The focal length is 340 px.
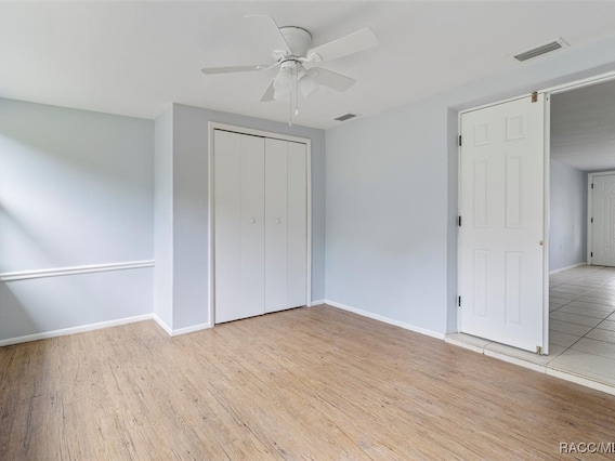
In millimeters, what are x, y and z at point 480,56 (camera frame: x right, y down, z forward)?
(1299, -1312, 2588)

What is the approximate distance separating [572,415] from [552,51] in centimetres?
248

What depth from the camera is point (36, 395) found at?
2.30 metres

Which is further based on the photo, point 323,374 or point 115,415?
point 323,374

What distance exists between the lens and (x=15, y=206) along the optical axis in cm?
323

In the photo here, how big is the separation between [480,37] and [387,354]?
8.47 feet

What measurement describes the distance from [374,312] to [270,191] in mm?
1974

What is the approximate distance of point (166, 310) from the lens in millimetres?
3658

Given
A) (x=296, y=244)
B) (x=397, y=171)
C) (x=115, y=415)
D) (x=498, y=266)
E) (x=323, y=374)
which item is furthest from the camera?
(x=296, y=244)

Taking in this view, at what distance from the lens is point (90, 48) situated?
2.28 metres

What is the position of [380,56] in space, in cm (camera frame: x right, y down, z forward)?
(54, -130, 253)

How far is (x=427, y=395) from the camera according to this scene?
239 centimetres

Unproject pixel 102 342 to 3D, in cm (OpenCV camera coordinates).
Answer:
(-207, 113, 329)

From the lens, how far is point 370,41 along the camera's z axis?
5.98 ft

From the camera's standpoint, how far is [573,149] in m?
6.04

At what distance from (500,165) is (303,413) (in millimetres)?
2704

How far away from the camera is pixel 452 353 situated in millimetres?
3094

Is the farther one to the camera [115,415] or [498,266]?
[498,266]

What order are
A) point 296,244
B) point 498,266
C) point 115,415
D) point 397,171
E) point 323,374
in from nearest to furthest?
1. point 115,415
2. point 323,374
3. point 498,266
4. point 397,171
5. point 296,244

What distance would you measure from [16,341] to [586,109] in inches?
260

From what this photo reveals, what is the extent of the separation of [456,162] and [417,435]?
2.52m

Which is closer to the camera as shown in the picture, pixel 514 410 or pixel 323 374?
pixel 514 410

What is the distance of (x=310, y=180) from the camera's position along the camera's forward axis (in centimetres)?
462
